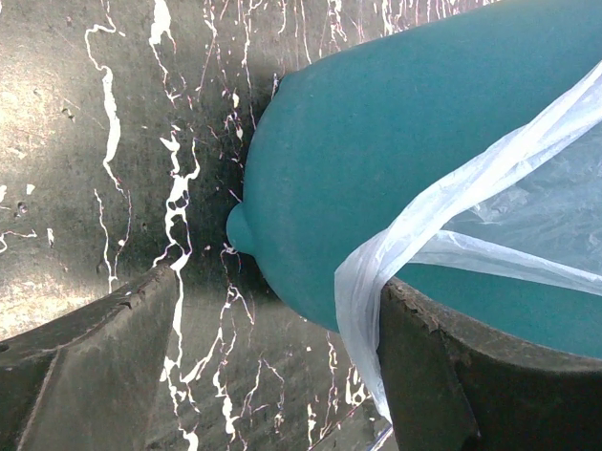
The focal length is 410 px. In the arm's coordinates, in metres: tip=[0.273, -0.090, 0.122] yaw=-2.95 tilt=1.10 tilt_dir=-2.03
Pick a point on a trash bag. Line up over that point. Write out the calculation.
Trash bag: pixel (591, 224)
Going straight down, the gripper lands at: (111, 246)
Error right in the image ≈ 0.066 m
Error up in the image ≈ 0.020 m
Image right, in the arm's axes = (cos(yaw), sin(yaw)) = (cos(-2.95), sin(-2.95)) = (-0.982, -0.190)
Image up, in the arm's axes = (-sin(yaw), cos(yaw)) = (0.190, -0.982)
Move = error right × image right + error up × image up = 0.066 × (-0.982, -0.190) + 0.020 × (0.190, -0.982) = (-0.061, -0.032) m
Goal = tip + move = (0.273, -0.090) + (-0.061, -0.032) = (0.212, -0.122) m
Length of the move = √((-0.061)² + (-0.032)²) = 0.069 m
Lined up already (within 0.02 m)? 0.069 ≥ 0.02, so no
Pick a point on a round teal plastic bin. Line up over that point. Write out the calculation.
Round teal plastic bin: pixel (377, 118)
Going straight down, the gripper lands at: (111, 246)
Error right in the image ≈ 0.072 m
Error up in the image ≈ 0.065 m
Image right, in the arm's axes = (cos(yaw), sin(yaw)) = (cos(-2.95), sin(-2.95)) = (-0.982, -0.190)
Image up, in the arm's axes = (-sin(yaw), cos(yaw)) = (0.190, -0.982)
Move = error right × image right + error up × image up = 0.072 × (-0.982, -0.190) + 0.065 × (0.190, -0.982) = (-0.058, -0.078) m
Goal = tip + move = (0.273, -0.090) + (-0.058, -0.078) = (0.215, -0.168) m
Length of the move = √((-0.058)² + (-0.078)²) = 0.097 m
Lined up already (within 0.02 m)? 0.097 ≥ 0.02, so no
